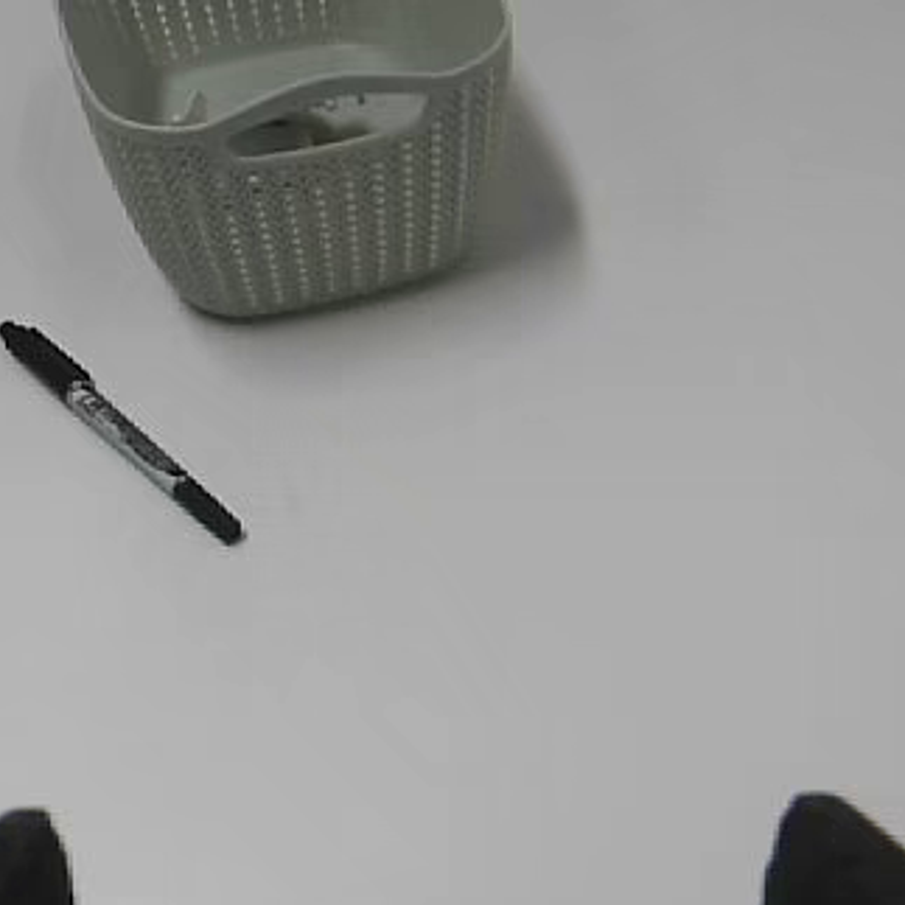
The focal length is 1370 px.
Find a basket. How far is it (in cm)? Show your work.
Position in the image: (278, 189)
Endpoints: (105, 158), (491, 158)
Apparent span = 491 − 105 = 386 px
Physical span ≈ 13.6 cm
Distance from the camera = focal length × physical span / apparent span = 1370 × 13.6 / 386 = 48.3 cm
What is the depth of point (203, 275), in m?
0.499
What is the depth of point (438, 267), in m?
0.525
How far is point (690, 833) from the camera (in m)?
0.378
